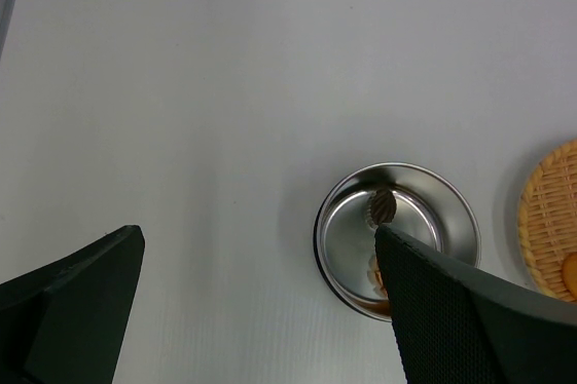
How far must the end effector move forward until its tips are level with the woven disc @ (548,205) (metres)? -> That'd be 0.122 metres.
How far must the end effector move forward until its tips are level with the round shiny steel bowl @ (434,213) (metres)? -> That'd be 0.119 metres.
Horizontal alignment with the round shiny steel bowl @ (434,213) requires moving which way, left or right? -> Hmm, right.
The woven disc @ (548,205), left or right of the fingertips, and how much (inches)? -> Around 9.7 inches right.
